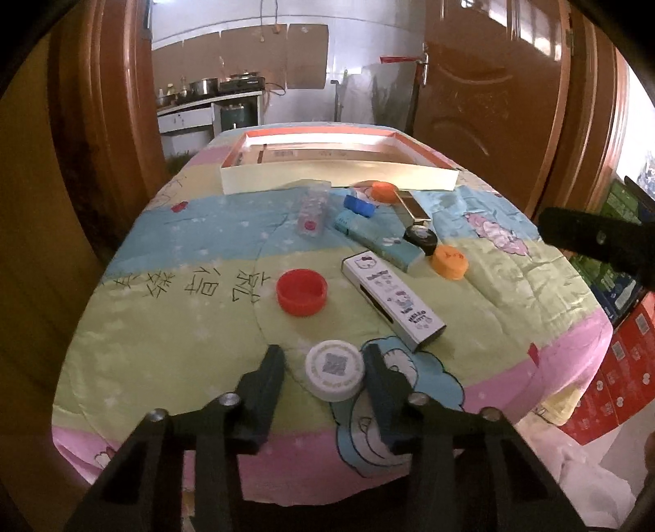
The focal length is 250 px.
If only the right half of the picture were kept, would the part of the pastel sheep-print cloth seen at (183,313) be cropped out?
Yes.
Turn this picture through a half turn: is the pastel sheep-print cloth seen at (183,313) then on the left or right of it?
Right.
